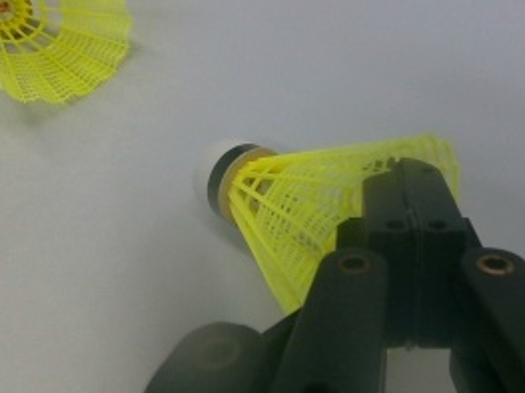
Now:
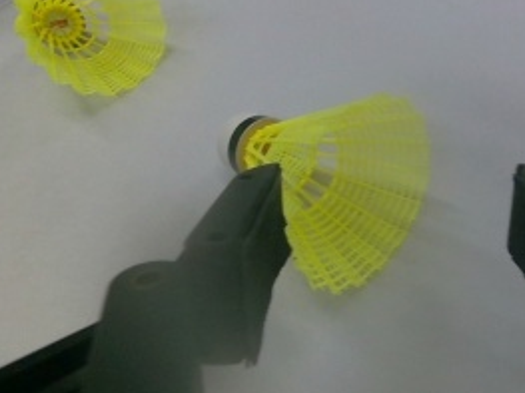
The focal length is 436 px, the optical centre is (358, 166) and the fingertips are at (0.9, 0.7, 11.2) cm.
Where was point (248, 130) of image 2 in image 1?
[237, 161]
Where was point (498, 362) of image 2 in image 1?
out of view
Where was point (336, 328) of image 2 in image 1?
out of view
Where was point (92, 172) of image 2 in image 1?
[30, 201]
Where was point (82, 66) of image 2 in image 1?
[24, 63]
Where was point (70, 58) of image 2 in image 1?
[10, 52]
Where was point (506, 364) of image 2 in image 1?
out of view
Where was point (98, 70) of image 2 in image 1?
[45, 69]
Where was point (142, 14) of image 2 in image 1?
[102, 4]
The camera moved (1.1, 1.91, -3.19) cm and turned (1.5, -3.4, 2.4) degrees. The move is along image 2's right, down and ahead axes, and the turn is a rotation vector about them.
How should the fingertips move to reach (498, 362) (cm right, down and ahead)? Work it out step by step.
In image 1: out of view, so can't triangulate
Depth ≈ 13.6 cm
Right of the camera = (x − centre x) × depth ÷ focal length = (498 − 358) × 13.6 ÷ 436 = 4.4 cm
Down from the camera = (y − centre y) × depth ÷ focal length = (362 − 166) × 13.6 ÷ 436 = 6.1 cm
From the fingertips = (right, down, depth) − fingertips = (4.4, 6.1, 13.6) − (0.9, 0.7, 11.2) = (3.5, 5.4, 2.4) cm
Is that point where the fingertips would close? no
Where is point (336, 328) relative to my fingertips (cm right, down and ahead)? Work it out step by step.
In image 1: out of view, so can't triangulate
Depth ≈ 14.7 cm
Right of the camera = (x − centre x) × depth ÷ focal length = (336 − 358) × 14.7 ÷ 436 = -0.7 cm
Down from the camera = (y − centre y) × depth ÷ focal length = (328 − 166) × 14.7 ÷ 436 = 5.5 cm
From the fingertips = (right, down, depth) − fingertips = (-0.7, 5.5, 14.7) − (0.9, 0.7, 11.2) = (-1.6, 4.8, 3.5) cm
Is that point where the fingertips would close? no
